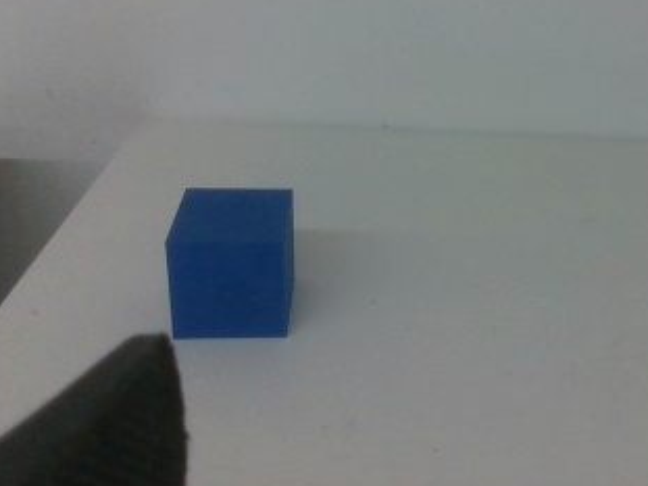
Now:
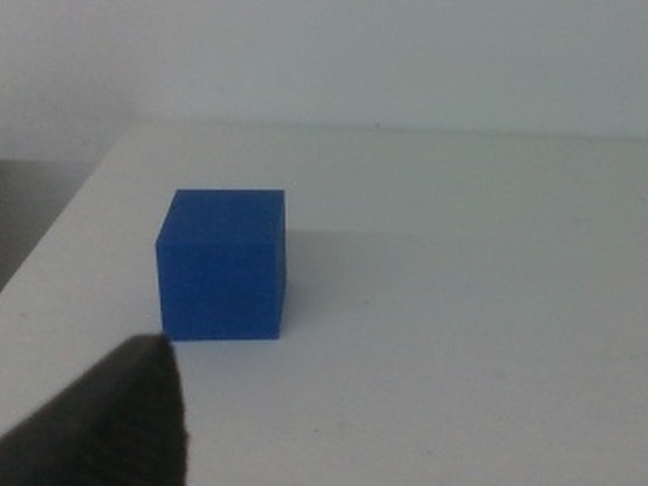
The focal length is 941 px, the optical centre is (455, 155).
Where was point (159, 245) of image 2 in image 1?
[169, 244]
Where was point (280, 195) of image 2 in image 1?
[288, 194]
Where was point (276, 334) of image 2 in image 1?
[283, 333]
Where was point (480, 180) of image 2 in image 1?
[487, 180]
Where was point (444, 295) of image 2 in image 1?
[451, 294]
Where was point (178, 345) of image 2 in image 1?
[180, 343]
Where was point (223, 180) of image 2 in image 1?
[232, 179]
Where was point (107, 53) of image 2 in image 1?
[116, 53]
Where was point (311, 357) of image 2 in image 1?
[318, 356]
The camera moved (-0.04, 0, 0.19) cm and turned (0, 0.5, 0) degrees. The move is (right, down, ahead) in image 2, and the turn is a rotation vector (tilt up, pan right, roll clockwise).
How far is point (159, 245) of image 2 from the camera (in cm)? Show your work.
Same point in image 1: (169, 244)
Lens distortion: small
Corrected for the turn = (169, 244) rotated by (0, -0.5, 0) degrees = (160, 244)
Parallax in x = 160 - 159 = 1 px, too small to triangulate
Estimated depth: about 41.2 cm
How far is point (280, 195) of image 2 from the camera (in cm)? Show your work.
Same point in image 1: (288, 194)
Lens distortion: small
Corrected for the turn = (288, 194) rotated by (0, -0.5, 0) degrees = (280, 194)
Parallax in y = 194 - 195 = -1 px, too small to triangulate
Estimated depth: about 45.6 cm
